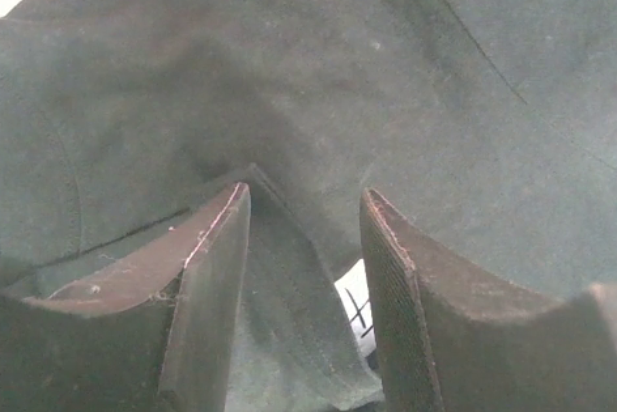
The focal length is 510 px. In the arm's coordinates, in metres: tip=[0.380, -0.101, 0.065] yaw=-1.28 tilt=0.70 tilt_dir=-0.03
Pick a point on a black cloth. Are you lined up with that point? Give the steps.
Black cloth: pixel (462, 17)
Where the gripper would land if lowered straight down: (271, 159)
Offset right in the image ≈ 0.073 m
Offset up in the image ≈ 0.052 m
Image right, in the arm's axes = (cos(yaw), sin(yaw)) = (cos(-1.28), sin(-1.28)) = (0.287, -0.958)
Image up, in the arm's axes = (-sin(yaw), cos(yaw)) = (0.958, 0.287)
Move = offset right * image right + offset up * image up = 0.073 * (0.287, -0.958) + 0.052 * (0.958, 0.287) = (0.071, -0.055) m
Goal = tip + move = (0.380, -0.101) + (0.071, -0.055) = (0.451, -0.156) m
Distance to move = sqrt(0.071^2 + (-0.055)^2) = 0.090 m
Lined up (within 0.02 m)? 0.090 >= 0.02, so no
